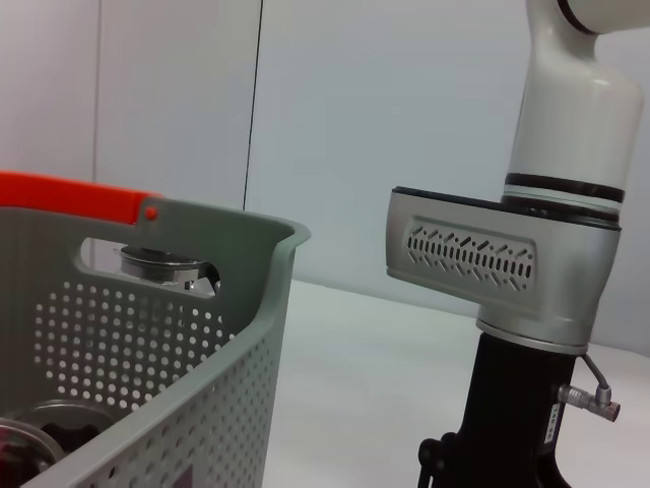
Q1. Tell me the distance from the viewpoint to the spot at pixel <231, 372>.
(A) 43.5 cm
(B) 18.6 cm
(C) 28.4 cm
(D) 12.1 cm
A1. (C)

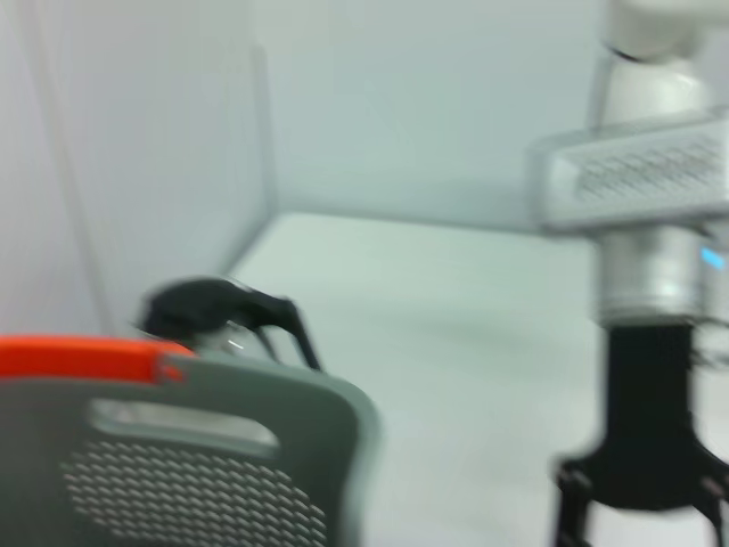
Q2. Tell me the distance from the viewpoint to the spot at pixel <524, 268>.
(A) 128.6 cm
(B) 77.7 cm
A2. (B)

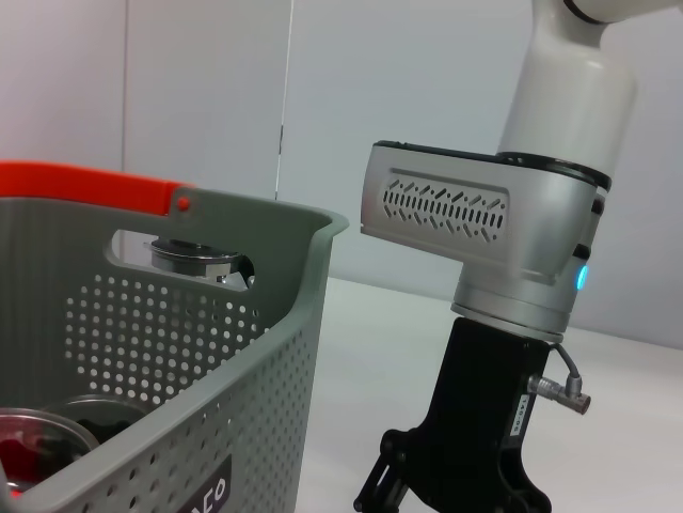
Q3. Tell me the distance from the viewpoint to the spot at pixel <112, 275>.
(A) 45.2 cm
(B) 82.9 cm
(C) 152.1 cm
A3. (A)

